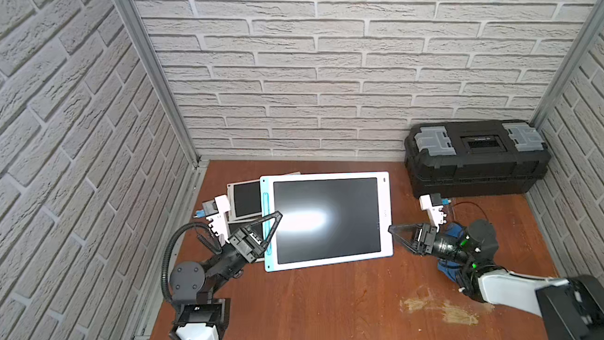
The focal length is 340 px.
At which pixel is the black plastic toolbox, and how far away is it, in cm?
(443, 159), 99.4 cm
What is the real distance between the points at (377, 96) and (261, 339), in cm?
78.5
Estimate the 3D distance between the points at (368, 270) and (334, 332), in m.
0.196
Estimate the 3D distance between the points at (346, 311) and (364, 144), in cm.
59.7
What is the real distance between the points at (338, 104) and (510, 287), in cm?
74.4
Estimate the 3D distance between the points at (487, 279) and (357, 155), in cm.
71.4
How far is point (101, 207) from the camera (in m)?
0.777
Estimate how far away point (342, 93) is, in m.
1.064
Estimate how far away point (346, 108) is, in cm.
111.3
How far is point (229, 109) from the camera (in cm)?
111.5
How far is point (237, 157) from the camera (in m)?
1.257
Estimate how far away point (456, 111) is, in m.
1.121
